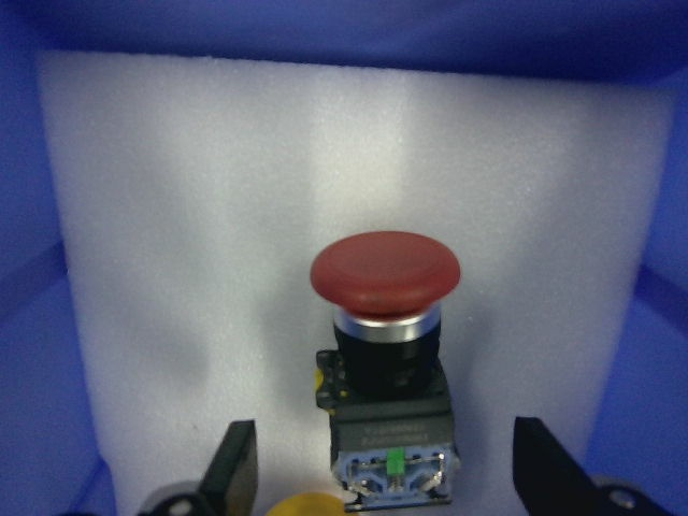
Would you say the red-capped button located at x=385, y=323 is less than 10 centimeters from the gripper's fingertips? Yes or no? yes
